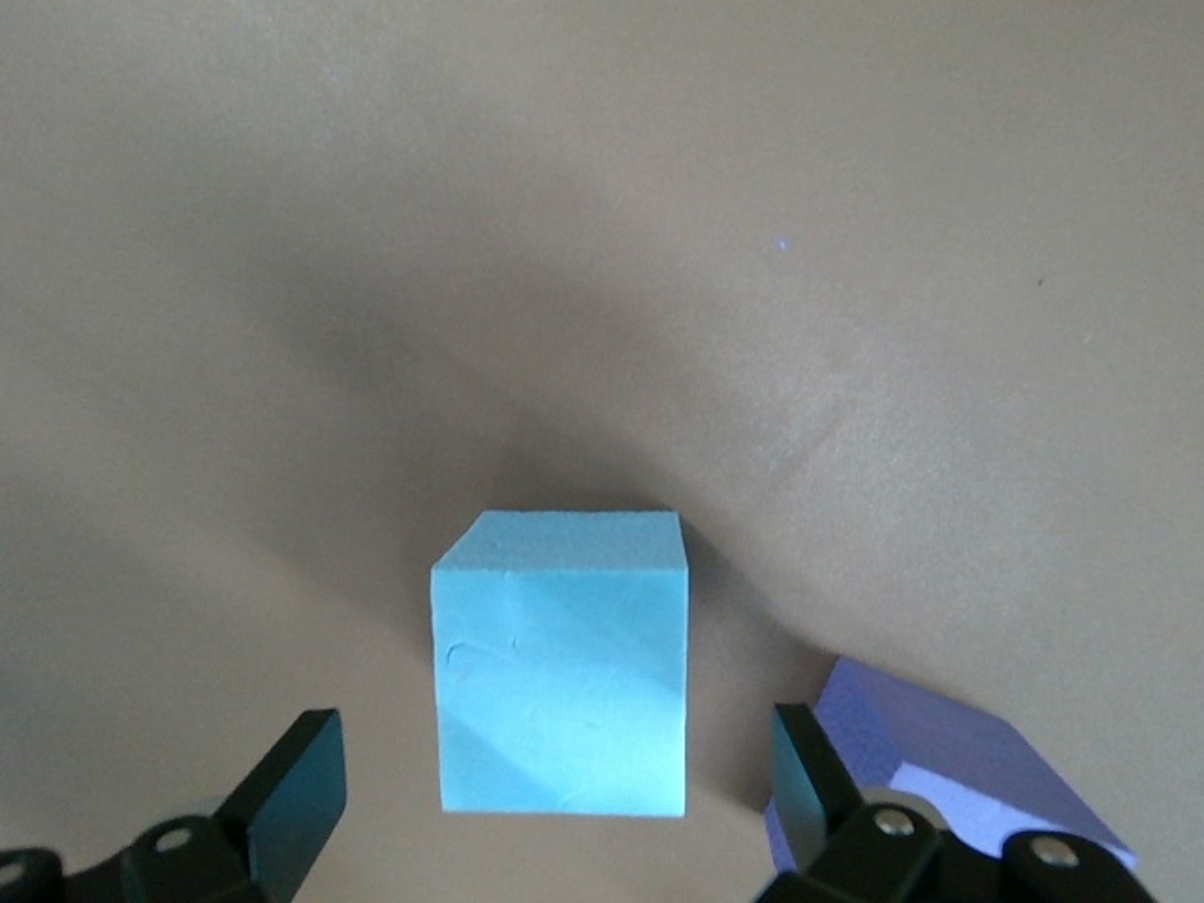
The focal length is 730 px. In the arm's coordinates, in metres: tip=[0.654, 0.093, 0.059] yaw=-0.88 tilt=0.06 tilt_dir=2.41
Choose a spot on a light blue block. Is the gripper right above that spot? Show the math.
Light blue block: pixel (563, 659)
Going straight down, the gripper lands at: (562, 703)
Error right in the picture ≈ 0.000 m
Error up in the picture ≈ 0.011 m
Picture right, in the arm's axes = (cos(yaw), sin(yaw)) = (cos(-0.88), sin(-0.88)) = (0.637, -0.771)
Picture up, in the arm's axes = (-sin(yaw), cos(yaw)) = (0.771, 0.637)
Move = error right × picture right + error up × picture up = 0.000 × (0.637, -0.771) + 0.011 × (0.771, 0.637) = (0.008, 0.007) m
Goal = tip + move = (0.654, 0.093) + (0.008, 0.007) = (0.662, 0.100) m
Length of the move = √(0.008² + 0.007²) = 0.011 m
Lined up (within 0.02 m)? 0.011 < 0.02, so yes
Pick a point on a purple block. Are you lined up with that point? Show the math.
Purple block: pixel (960, 772)
Going straight down, the gripper lands at: (562, 703)
Error right in the picture ≈ 0.096 m
Error up in the picture ≈ -0.021 m
Picture right, in the arm's axes = (cos(yaw), sin(yaw)) = (cos(-0.88), sin(-0.88)) = (0.637, -0.771)
Picture up, in the arm's axes = (-sin(yaw), cos(yaw)) = (0.771, 0.637)
Move = error right × picture right + error up × picture up = 0.096 × (0.637, -0.771) + (-0.021) × (0.771, 0.637) = (0.045, -0.087) m
Goal = tip + move = (0.654, 0.093) + (0.045, -0.087) = (0.699, 0.006) m
Length of the move = √(0.045² + (-0.087)²) = 0.098 m
Lined up (within 0.02 m)? 0.098 ≥ 0.02, so no
